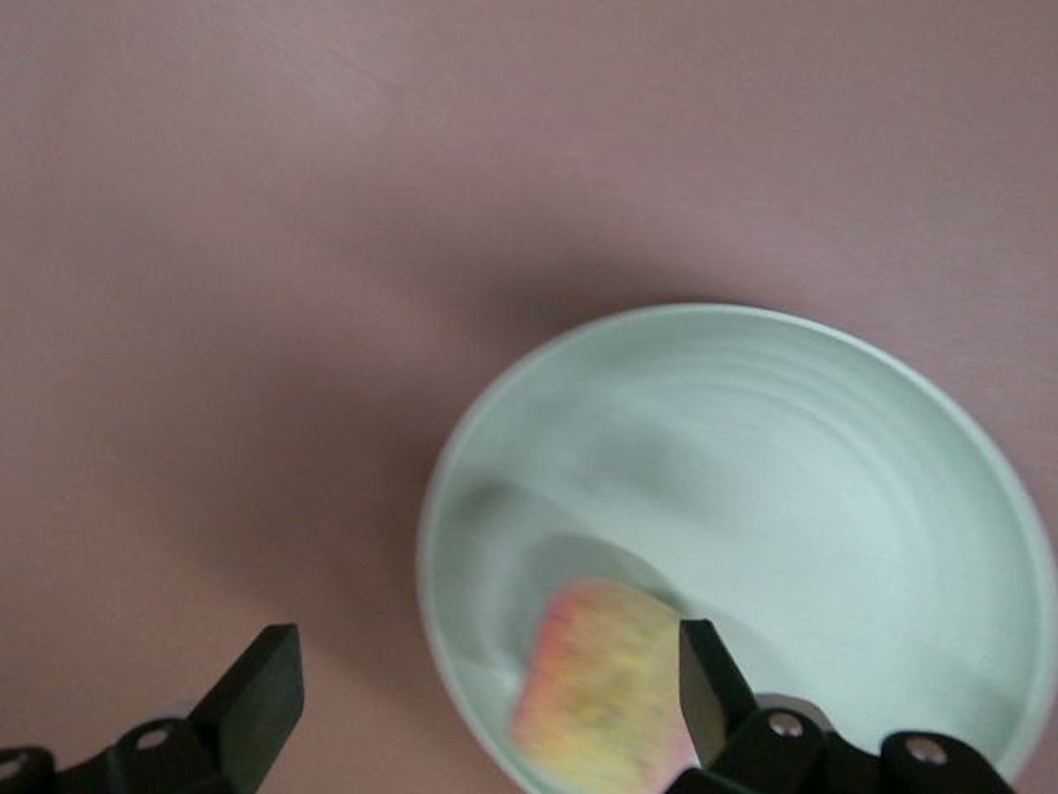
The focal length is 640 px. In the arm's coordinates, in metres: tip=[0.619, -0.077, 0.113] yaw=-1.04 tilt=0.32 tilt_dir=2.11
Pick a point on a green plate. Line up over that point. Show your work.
Green plate: at (736, 462)
Where the gripper would land: (588, 511)
Error right in the image ≈ 0.059 m
Error up in the image ≈ 0.025 m
Image right, in the arm's axes = (cos(yaw), sin(yaw)) = (cos(-1.04), sin(-1.04)) = (0.506, -0.862)
Image up, in the arm's axes = (-sin(yaw), cos(yaw)) = (0.862, 0.506)
Move = error right × image right + error up × image up = 0.059 × (0.506, -0.862) + 0.025 × (0.862, 0.506) = (0.051, -0.038) m
Goal = tip + move = (0.619, -0.077) + (0.051, -0.038) = (0.670, -0.115) m
Distance to move = √(0.051² + (-0.038)²) = 0.064 m
Already lined up (within 0.02 m)? 0.064 ≥ 0.02, so no
